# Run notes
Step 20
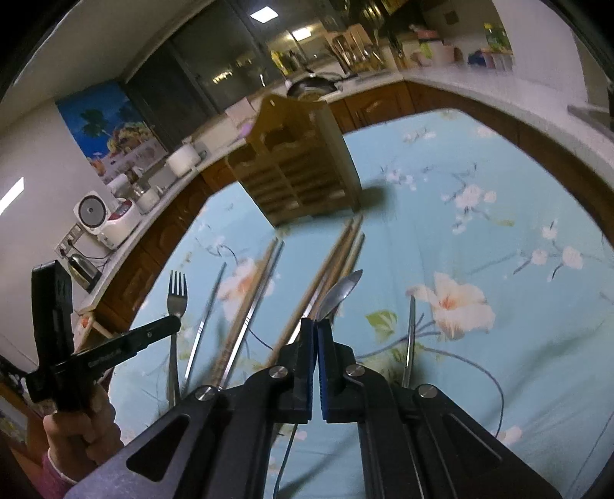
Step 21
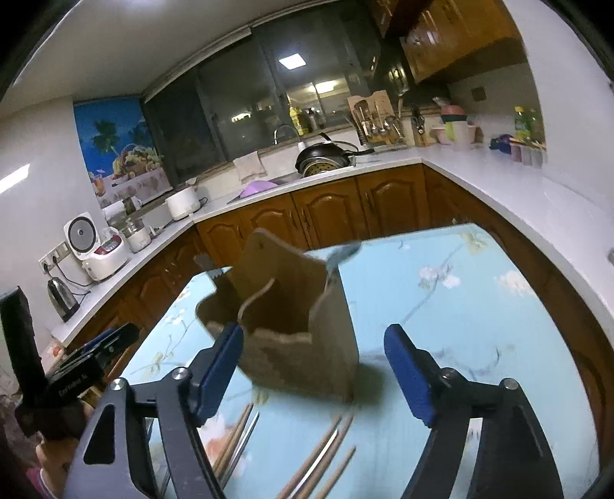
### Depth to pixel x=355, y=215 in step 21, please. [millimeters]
1228mm.

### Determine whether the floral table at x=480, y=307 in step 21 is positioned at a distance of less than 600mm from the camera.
Yes.

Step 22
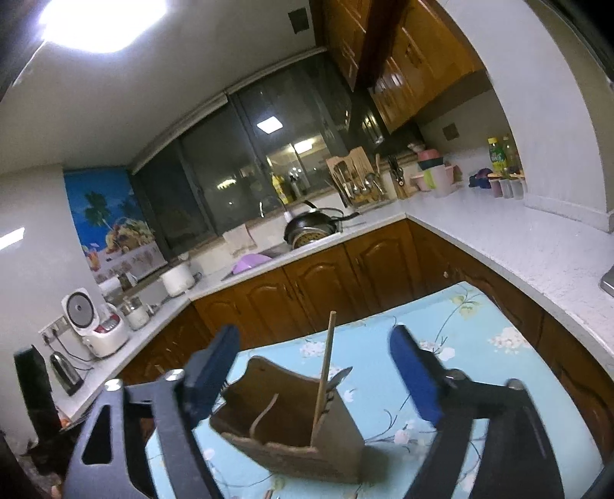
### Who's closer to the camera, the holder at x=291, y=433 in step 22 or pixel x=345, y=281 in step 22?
The holder at x=291, y=433 in step 22.

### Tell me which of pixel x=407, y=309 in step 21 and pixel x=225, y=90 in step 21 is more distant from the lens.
Pixel x=225, y=90 in step 21.

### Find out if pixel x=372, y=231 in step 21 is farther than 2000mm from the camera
No.

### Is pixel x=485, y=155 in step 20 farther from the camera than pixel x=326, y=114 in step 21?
No.

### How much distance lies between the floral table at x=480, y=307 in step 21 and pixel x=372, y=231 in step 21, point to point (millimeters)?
1027mm.

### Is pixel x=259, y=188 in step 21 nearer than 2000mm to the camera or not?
Yes.

